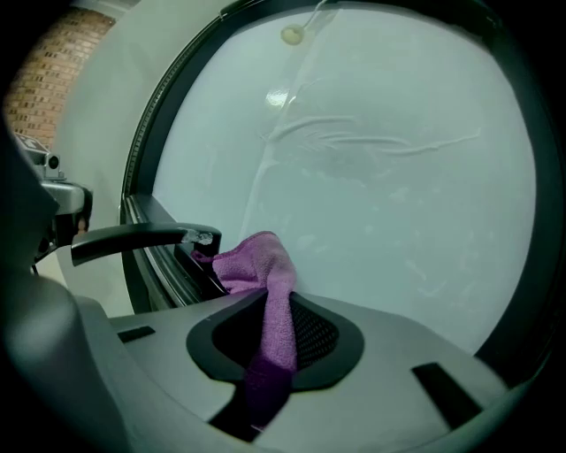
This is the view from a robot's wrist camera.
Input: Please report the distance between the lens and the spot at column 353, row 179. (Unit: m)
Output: approximately 0.107 m
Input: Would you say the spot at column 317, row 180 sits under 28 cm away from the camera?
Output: yep
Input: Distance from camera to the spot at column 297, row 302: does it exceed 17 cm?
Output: nope
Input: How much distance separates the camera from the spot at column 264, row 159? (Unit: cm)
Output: approximately 14.3 cm
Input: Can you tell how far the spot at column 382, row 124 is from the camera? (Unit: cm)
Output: approximately 9.0 cm
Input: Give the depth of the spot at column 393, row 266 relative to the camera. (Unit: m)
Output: approximately 0.096 m
